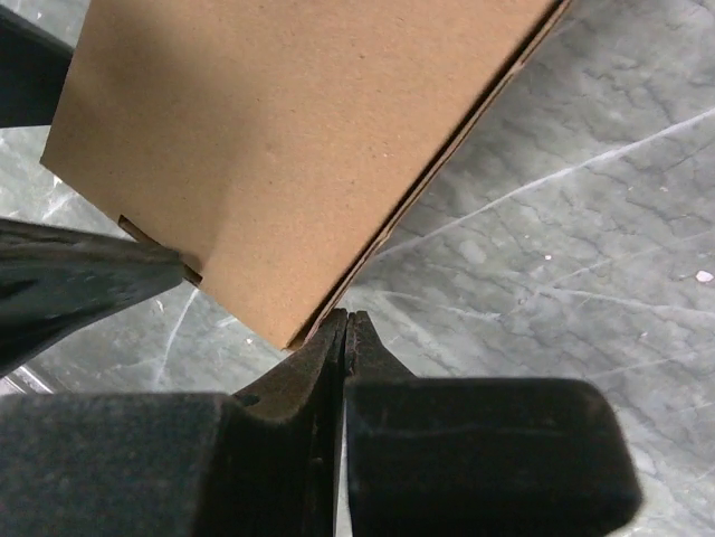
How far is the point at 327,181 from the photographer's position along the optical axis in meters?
0.103

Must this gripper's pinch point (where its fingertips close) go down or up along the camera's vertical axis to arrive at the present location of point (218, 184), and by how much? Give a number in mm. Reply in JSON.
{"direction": "up", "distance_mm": 37}

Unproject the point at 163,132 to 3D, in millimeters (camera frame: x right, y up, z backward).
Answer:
(-51, 34, -111)

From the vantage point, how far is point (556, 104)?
13.4 cm

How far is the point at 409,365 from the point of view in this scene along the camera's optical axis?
0.585 ft

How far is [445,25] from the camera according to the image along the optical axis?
87 mm

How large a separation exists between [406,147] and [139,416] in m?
0.078

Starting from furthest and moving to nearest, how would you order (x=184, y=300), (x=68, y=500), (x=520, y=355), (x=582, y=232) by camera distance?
(x=184, y=300) > (x=520, y=355) > (x=582, y=232) > (x=68, y=500)

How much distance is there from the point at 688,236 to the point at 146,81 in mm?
163

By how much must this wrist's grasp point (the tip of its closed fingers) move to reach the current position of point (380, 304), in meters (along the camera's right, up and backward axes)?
(0.009, 0.001, -0.023)

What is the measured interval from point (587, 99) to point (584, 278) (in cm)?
5.8

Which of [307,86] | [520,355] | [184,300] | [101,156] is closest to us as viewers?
[307,86]

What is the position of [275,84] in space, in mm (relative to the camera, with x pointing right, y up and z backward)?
(-20, 41, -99)

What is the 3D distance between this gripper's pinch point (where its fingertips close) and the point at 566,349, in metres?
0.078

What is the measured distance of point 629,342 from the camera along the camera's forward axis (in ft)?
0.502

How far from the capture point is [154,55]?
105mm

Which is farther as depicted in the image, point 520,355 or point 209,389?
point 209,389

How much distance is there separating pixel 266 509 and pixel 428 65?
0.273 feet

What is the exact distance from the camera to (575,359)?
0.525 feet

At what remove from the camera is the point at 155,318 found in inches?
8.06

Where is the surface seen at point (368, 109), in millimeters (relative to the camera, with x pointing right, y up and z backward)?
(0, 34, -95)

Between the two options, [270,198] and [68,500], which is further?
[270,198]

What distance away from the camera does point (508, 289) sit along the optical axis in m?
0.158

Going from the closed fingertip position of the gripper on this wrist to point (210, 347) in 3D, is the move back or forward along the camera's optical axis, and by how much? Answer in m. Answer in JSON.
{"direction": "forward", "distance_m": 0.053}

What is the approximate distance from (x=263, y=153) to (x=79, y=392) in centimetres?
20.9

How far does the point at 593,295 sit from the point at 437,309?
54 mm
